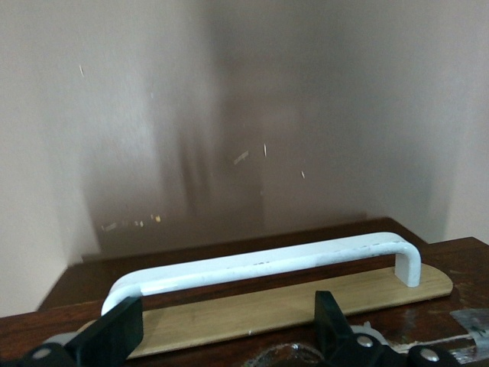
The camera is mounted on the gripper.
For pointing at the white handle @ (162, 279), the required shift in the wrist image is up.
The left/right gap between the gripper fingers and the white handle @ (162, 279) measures 1.2 inches to the left.
